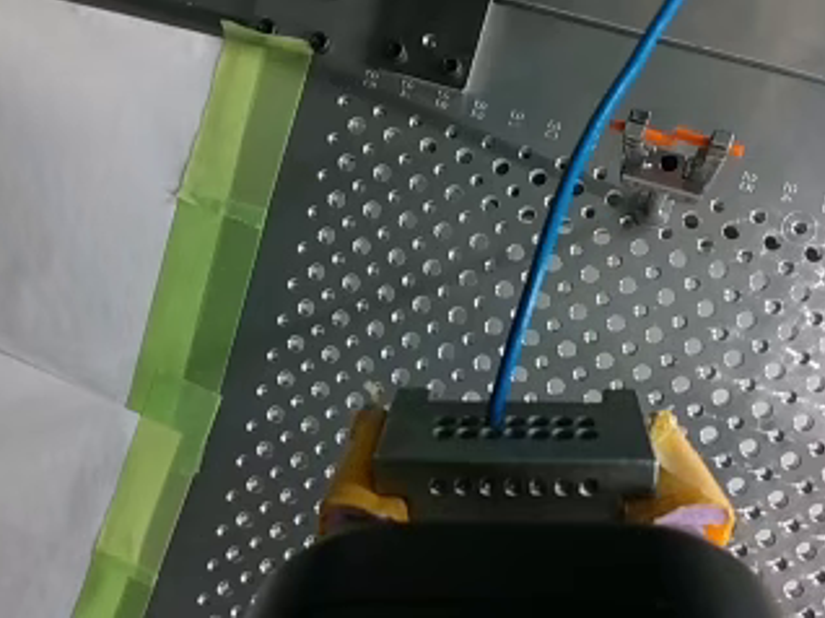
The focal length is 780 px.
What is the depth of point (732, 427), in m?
0.390
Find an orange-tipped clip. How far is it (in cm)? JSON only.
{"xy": [662, 138], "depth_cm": 23.4}
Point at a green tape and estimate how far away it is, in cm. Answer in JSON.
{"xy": [232, 175], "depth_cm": 42.1}
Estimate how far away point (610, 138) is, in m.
0.393
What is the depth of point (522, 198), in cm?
40.0
